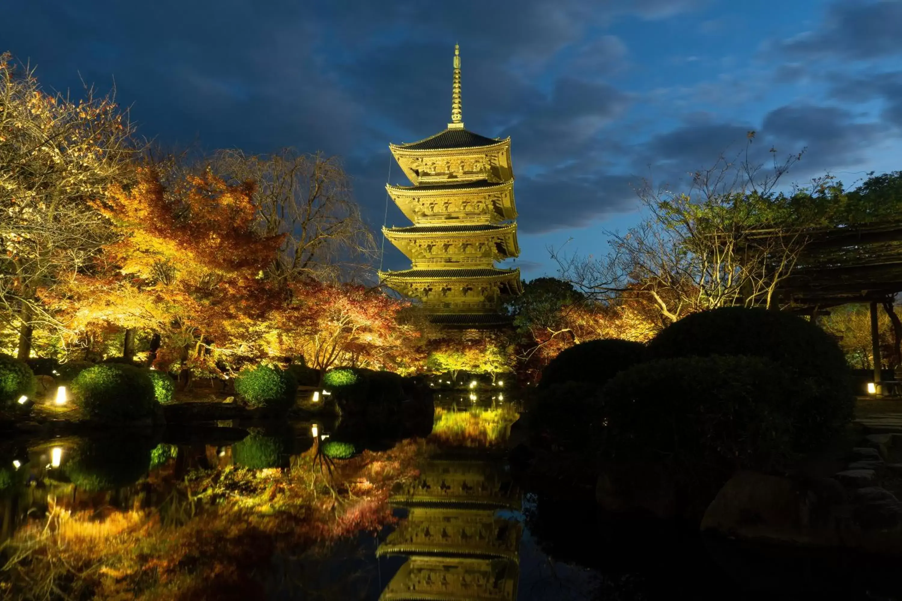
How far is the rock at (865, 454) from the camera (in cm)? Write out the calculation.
Opposite edges: (851, 451), (880, 456)
Real span ≈ 33.9 cm
Span in pixels = √((880 − 851)² + (456 − 451)²) = 29 px
Focal length ≈ 550 px
Depth = focal length × real span / span in pixels = 550 × 33.9 / 29 = 642.9 cm
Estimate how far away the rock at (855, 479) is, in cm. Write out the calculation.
Opposite edges: (835, 477), (876, 477)
Real span ≈ 37.6 cm
Span in pixels = 876 − 835 = 41 px
Depth = focal length × real span / span in pixels = 550 × 37.6 / 41 = 504.4 cm
